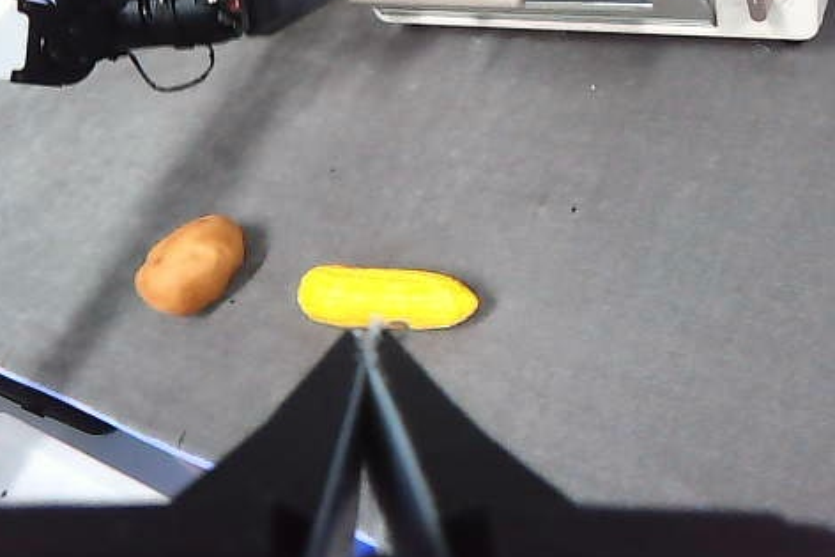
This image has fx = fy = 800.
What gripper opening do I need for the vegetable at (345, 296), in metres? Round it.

~0.04 metres

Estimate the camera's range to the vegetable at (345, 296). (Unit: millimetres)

~556 millimetres

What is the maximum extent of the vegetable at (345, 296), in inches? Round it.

~5 inches

